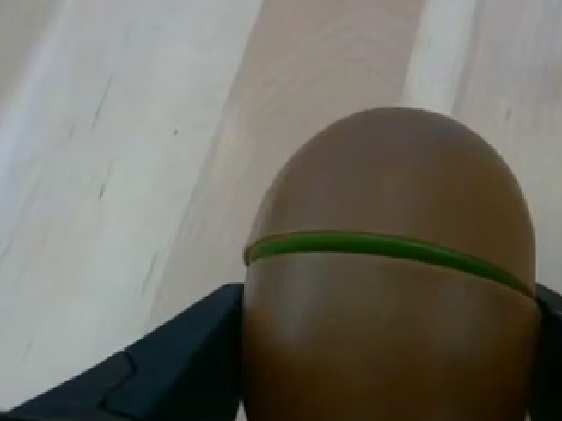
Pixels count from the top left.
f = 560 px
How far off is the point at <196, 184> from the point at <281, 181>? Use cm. 5.2 centimeters
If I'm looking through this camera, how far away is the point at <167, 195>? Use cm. 15.0 centimeters
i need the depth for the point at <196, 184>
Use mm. 149 millimeters
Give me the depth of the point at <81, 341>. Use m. 0.140 meters
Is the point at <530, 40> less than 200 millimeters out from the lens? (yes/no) yes
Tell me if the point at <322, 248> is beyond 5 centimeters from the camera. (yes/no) yes
